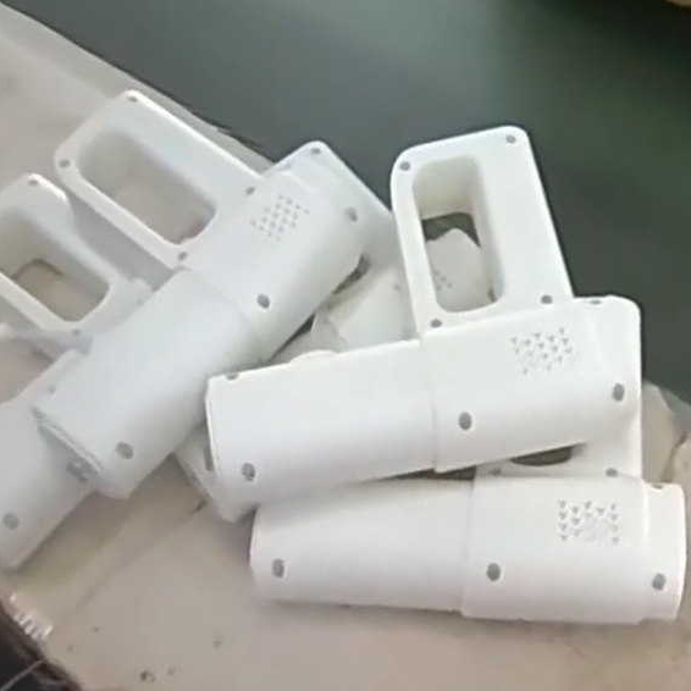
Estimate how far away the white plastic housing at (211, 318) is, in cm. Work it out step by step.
Opposite edges: (41, 426), (328, 147)
True span ≈ 22.2 cm
Span in the image = √((328 - 41)² + (426 - 147)²) = 400 px
Focal length ≈ 960 px
Depth = focal length · true span / span in the image = 960 · 22.2 / 400 = 53.3 cm
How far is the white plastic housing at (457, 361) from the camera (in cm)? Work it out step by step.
Opposite edges: (209, 449), (634, 358)
True span ≈ 23.5 cm
Span in the image = √((634 - 209)² + (449 - 358)²) = 435 px
Depth = focal length · true span / span in the image = 960 · 23.5 / 435 = 51.9 cm
